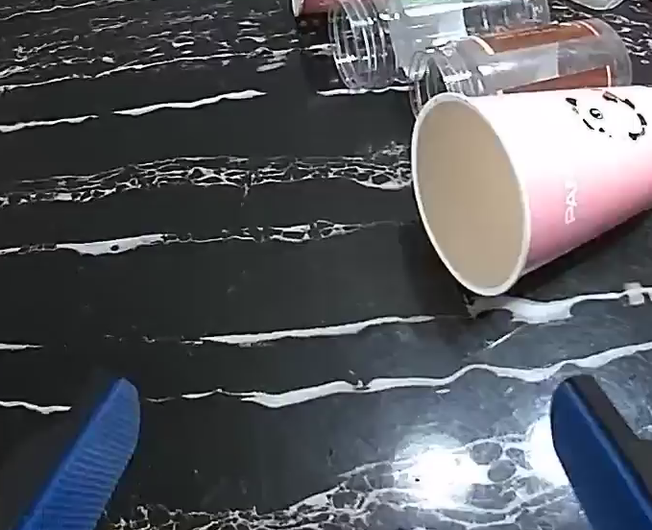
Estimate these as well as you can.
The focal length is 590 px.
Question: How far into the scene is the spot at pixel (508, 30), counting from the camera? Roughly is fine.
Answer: 30 centimetres

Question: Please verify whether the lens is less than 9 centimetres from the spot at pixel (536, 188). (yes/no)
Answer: No

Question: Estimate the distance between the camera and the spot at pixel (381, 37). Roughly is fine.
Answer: 31 centimetres

